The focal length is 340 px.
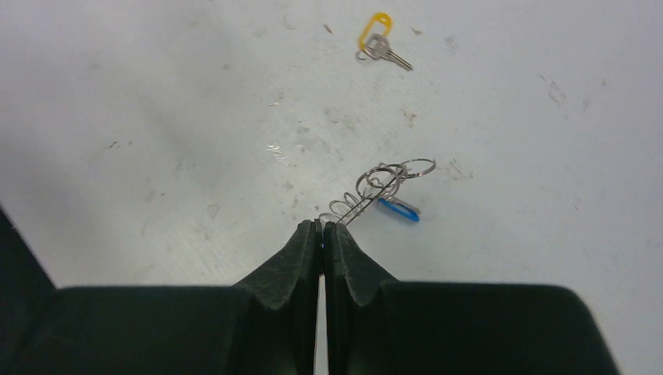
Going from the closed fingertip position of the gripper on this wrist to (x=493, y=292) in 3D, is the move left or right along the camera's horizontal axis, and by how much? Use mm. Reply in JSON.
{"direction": "right", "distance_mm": 19}

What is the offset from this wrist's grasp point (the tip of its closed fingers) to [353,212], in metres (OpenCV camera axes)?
(0.025, 0.005, 0.168)

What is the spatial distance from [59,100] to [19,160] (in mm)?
65

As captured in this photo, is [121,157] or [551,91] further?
[551,91]

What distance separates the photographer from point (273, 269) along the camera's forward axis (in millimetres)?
92

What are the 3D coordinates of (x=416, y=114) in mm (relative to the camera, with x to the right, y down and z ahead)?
(87, -72, 339)

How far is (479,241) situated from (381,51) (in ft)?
0.695

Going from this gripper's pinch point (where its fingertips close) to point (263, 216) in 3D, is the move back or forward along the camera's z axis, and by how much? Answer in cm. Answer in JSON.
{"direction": "forward", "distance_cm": 16.4}

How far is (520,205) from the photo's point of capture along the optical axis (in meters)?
0.330

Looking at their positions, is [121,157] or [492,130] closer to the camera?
[121,157]

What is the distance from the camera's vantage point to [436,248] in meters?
0.318

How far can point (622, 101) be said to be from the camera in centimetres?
35.5

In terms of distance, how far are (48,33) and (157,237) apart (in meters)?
0.233

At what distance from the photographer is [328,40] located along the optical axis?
346mm

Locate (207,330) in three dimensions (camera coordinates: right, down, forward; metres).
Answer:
(-0.012, 0.014, 0.032)

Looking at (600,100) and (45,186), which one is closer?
(45,186)

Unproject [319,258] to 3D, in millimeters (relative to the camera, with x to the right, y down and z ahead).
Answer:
(-4, 29, 135)

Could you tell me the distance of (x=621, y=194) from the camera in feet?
1.109

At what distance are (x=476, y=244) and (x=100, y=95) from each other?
0.387 meters

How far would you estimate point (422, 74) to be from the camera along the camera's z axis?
34.6 cm

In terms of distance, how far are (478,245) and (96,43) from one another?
0.421 meters

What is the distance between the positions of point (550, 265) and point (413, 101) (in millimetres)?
206

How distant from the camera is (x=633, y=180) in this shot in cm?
34.1

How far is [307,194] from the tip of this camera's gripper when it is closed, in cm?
17.1

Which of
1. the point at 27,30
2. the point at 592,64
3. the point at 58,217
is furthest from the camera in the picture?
the point at 592,64

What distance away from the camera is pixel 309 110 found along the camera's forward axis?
1.092 ft

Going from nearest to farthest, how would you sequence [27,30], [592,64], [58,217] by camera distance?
1. [58,217]
2. [27,30]
3. [592,64]
